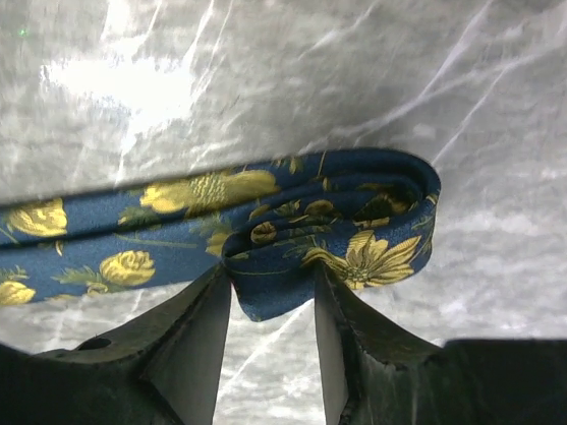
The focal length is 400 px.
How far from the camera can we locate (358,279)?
0.157 meters

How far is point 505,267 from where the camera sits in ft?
0.629

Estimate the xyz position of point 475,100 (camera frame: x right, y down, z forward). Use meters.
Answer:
(0.068, -0.040, 0.142)

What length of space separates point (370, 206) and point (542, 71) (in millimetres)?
74

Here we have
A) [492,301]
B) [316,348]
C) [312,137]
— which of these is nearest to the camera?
[312,137]

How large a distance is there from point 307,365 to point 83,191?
0.158m

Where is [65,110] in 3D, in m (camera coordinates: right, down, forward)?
(-0.076, -0.036, 0.141)

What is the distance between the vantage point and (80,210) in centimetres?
16.1

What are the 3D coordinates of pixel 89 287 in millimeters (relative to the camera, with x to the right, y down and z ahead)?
(-87, 34, 178)

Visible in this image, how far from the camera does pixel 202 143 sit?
15.0cm

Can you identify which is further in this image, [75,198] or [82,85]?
[75,198]

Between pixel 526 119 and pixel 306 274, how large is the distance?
0.325 feet

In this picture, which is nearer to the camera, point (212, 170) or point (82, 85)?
point (82, 85)

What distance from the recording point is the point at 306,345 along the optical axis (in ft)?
0.740

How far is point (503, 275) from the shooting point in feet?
0.639

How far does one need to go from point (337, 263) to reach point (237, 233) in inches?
1.65

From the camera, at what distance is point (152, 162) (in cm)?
15.4

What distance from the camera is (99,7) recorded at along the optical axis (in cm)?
12.2

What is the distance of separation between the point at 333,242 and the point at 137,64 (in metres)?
0.089

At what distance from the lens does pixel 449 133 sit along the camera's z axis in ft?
0.489

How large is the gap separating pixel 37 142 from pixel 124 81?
4.4cm

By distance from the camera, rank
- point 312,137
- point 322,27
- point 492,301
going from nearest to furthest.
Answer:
1. point 322,27
2. point 312,137
3. point 492,301

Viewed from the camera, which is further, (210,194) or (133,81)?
(210,194)
